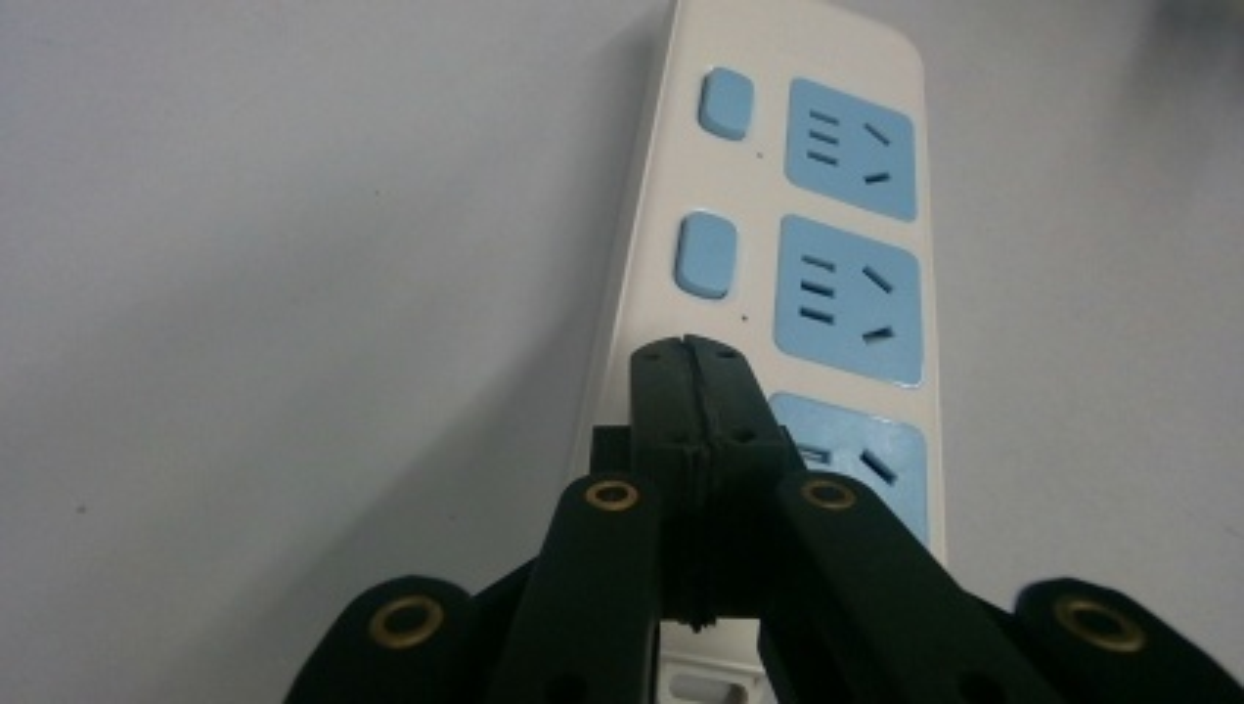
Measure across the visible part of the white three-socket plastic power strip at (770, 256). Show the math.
Physical size ≈ 7.0 cm
Edges: (622, 226), (932, 290)
Apparent size = √((932 − 622)² + (290 − 226)²) = 317 px
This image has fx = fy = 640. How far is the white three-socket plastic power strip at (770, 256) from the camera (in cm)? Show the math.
Distance = focal length × physical size ÷ apparent size = 640 × 7.0 ÷ 317 = 14.1 cm
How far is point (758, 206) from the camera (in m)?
0.137
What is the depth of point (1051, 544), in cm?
15.7
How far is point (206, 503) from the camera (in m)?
0.114
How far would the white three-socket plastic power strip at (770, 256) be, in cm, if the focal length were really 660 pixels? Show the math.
Distance = focal length × physical size ÷ apparent size = 660 × 7.0 ÷ 317 = 14.6 cm
